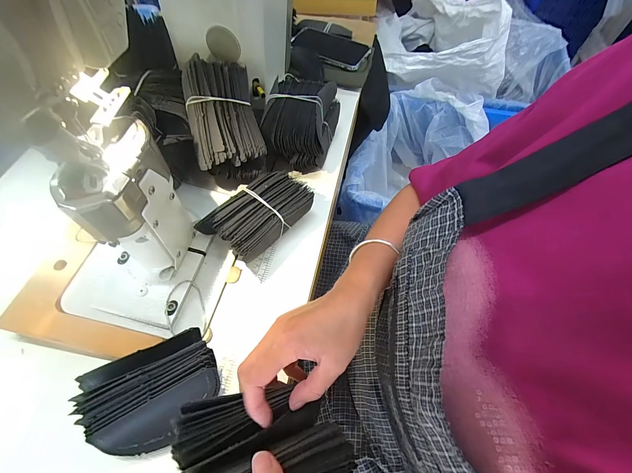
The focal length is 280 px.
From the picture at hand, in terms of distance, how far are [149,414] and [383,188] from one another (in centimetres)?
84.4

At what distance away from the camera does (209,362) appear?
30.2 cm

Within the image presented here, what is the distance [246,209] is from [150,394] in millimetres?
223

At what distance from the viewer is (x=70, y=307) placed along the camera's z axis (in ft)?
1.11

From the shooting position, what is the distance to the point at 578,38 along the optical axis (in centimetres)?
172.1

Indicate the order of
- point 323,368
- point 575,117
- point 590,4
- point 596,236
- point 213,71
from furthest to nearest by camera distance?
point 590,4, point 213,71, point 323,368, point 575,117, point 596,236

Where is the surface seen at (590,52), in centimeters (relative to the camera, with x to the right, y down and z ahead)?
(153.3, -102.8, 158.9)

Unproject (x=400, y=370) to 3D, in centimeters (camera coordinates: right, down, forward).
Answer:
(6.5, 10.3, 22.0)

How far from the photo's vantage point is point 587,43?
1.58 meters

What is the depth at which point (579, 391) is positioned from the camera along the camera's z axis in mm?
145

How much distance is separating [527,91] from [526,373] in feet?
3.49

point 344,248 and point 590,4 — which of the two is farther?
point 590,4

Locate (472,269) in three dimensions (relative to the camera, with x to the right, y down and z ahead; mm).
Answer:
(114, 24, 208)

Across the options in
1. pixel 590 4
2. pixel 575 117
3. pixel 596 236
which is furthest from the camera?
pixel 590 4

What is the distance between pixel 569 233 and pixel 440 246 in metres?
0.07

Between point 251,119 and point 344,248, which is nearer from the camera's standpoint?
point 251,119

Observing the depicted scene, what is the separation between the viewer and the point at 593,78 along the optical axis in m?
0.19

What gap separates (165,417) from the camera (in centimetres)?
28.3

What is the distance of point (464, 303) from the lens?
0.684 feet

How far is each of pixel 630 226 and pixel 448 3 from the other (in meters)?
1.01

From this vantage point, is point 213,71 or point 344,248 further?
point 344,248

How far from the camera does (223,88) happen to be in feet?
1.22

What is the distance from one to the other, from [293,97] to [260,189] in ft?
0.46
